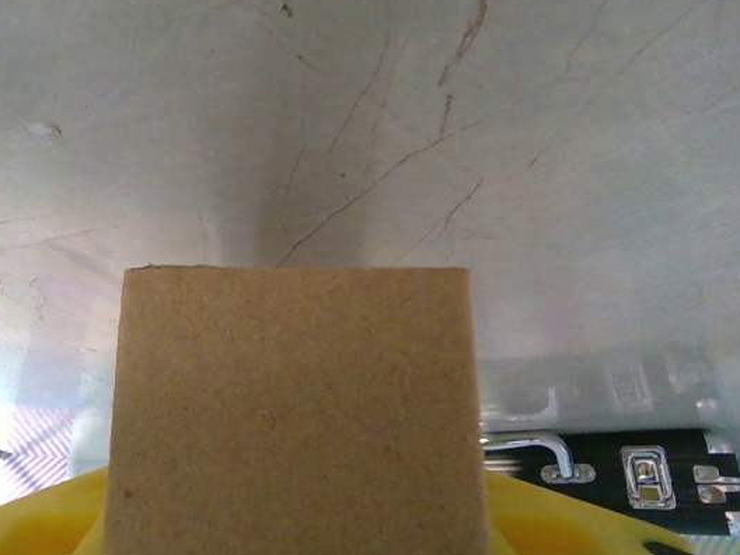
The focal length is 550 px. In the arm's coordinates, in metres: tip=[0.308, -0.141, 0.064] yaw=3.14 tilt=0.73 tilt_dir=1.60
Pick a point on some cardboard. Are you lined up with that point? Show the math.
Cardboard: at (296, 466)
Spot straight below the gripper: (284, 225)
Offset right in the image ≈ 0.000 m
Offset up in the image ≈ 0.033 m (measured in the arm's xy plane; from this camera angle, the point appears below the landing spot)
Image right, in the arm's axes = (cos(yaw), sin(yaw)) = (cos(3.14), sin(3.14)) = (-1.000, 0.002)
Image up, in the arm's axes = (-sin(yaw), cos(yaw)) = (-0.002, -1.000)
Move = offset right × image right + offset up × image up = 0.000 × (-1.000, 0.002) + 0.033 × (-0.002, -1.000) = (0.000, -0.033) m
Goal = tip + move = (0.308, -0.141) + (0.000, -0.033) = (0.308, -0.174) m
Length of the move = √(0.000² + (-0.033)²) = 0.033 m
Lined up (within 0.02 m)? 0.033 ≥ 0.02, so no
